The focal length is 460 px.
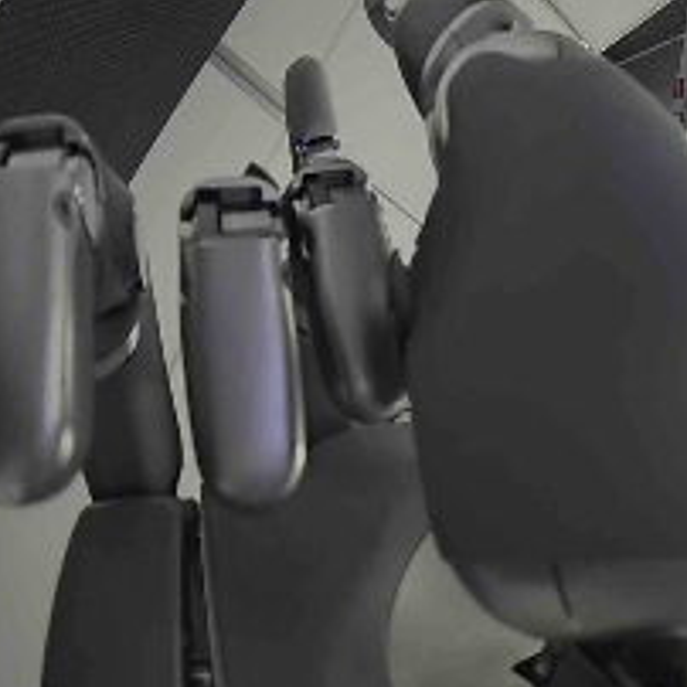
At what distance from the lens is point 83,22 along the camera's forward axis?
0.314 meters

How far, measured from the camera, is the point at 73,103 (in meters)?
0.388

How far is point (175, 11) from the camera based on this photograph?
50.5 cm

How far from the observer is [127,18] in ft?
1.279

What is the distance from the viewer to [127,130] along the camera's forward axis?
609 millimetres

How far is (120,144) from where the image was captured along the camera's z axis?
0.613m

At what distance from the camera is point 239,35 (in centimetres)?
113.2
